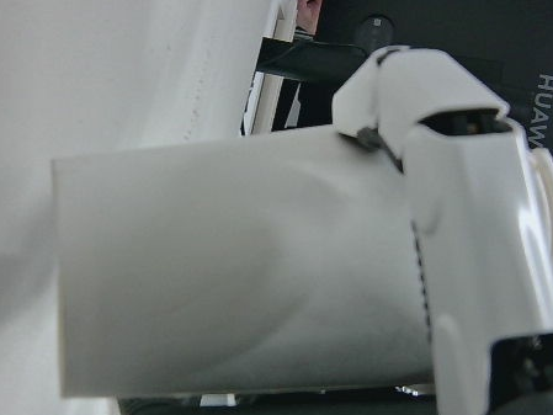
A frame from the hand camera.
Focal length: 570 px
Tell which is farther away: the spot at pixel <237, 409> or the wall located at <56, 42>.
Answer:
The wall located at <56, 42>
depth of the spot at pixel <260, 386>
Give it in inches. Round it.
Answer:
4 in
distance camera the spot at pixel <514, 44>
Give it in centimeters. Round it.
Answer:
63 cm
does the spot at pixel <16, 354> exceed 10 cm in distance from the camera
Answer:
Yes
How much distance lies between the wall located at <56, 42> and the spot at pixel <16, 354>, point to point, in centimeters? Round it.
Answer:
12 cm
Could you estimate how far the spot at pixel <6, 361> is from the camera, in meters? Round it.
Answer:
0.23 m
